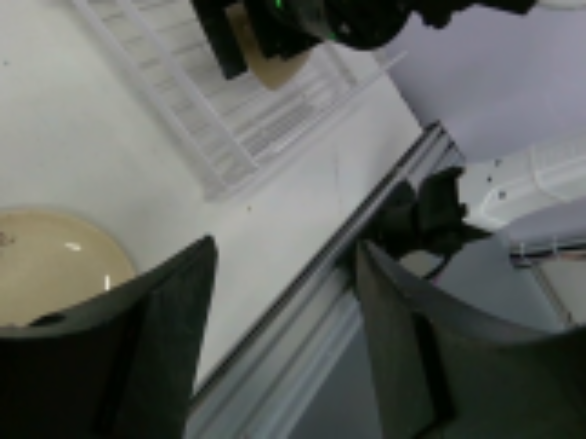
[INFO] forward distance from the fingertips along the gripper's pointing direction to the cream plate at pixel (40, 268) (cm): 6.7
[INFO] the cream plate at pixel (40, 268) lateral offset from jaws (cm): left by 19.5
